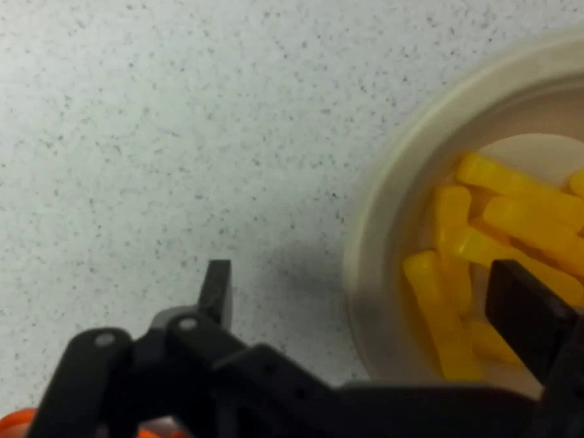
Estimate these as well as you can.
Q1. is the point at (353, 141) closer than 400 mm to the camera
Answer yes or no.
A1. Yes

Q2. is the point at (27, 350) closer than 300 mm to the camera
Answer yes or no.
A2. Yes

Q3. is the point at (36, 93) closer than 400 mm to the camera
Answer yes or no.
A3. Yes

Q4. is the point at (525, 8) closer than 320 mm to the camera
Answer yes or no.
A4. Yes

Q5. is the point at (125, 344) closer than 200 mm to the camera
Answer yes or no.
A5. Yes

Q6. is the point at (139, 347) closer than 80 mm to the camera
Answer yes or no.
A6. No

